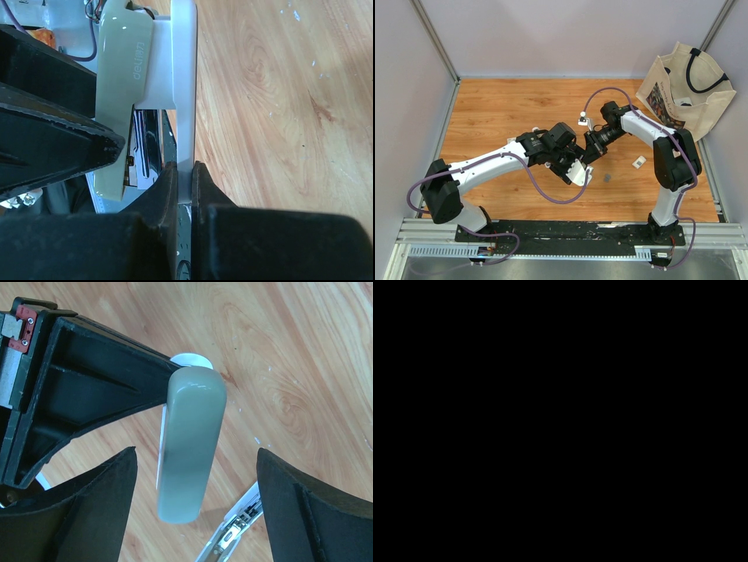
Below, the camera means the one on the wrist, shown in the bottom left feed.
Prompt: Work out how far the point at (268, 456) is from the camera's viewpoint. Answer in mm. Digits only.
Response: 125

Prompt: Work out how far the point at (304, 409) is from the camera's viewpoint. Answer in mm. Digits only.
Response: 243

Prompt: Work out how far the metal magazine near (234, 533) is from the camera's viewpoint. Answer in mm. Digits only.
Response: 301

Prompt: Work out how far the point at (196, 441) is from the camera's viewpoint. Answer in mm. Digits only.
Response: 129

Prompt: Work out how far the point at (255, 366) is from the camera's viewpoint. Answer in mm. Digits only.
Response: 253

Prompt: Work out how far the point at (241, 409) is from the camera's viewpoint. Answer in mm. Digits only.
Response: 278

